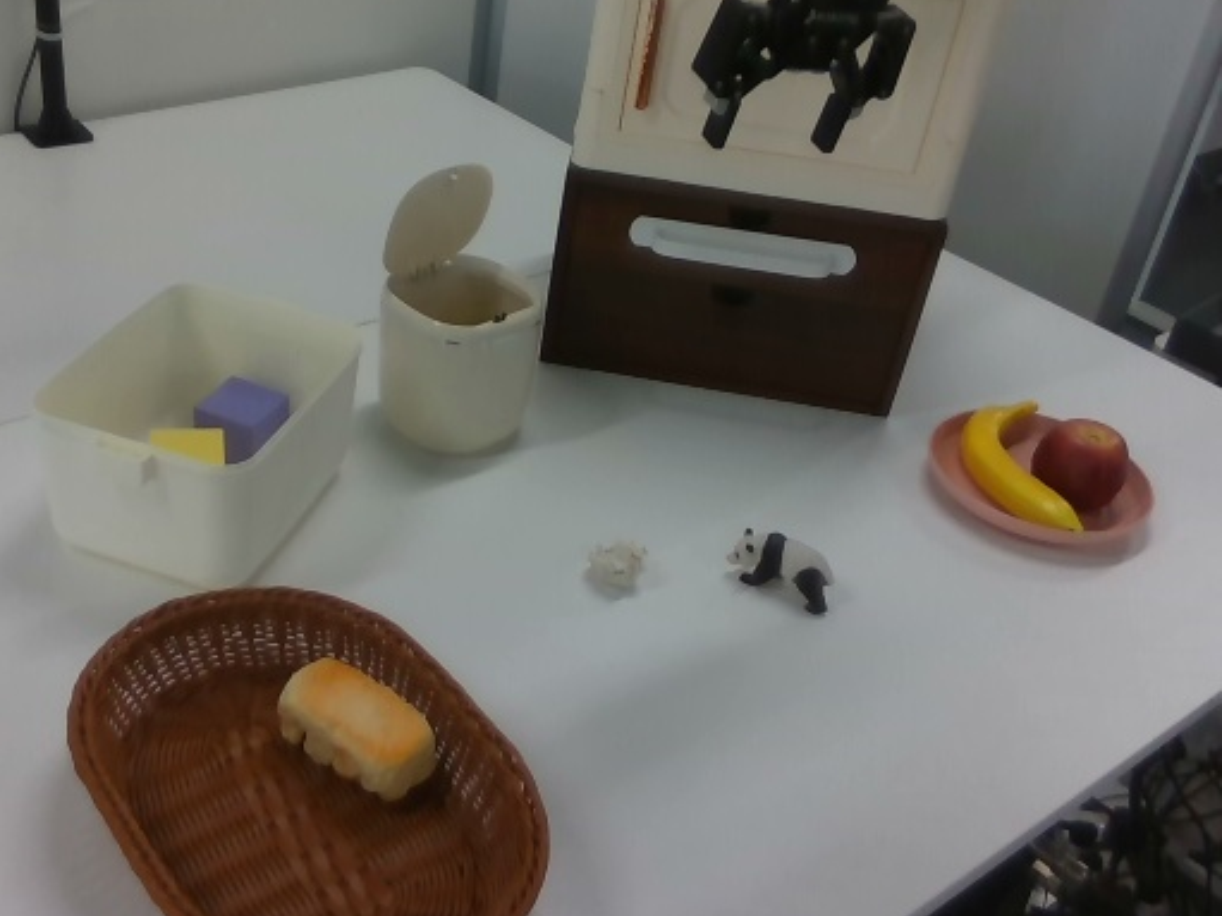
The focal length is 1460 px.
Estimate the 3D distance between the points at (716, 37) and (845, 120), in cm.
12.8
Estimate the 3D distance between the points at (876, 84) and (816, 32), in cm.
7.8
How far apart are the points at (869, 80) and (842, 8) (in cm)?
10.6
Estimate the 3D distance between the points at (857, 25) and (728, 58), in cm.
9.5
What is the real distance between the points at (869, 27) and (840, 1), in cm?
6.0
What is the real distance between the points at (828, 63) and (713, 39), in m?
0.09
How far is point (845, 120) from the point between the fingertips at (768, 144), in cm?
5.5
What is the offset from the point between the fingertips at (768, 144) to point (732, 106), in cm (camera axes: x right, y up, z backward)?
-3.4, 1.7, 4.7
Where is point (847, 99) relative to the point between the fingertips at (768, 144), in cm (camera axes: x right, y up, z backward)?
5.2, 2.9, 1.3
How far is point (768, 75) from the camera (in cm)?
96.7
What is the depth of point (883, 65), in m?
1.00
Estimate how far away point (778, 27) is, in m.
0.95
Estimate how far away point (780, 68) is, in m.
0.97
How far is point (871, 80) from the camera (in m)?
1.02
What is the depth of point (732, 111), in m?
0.99
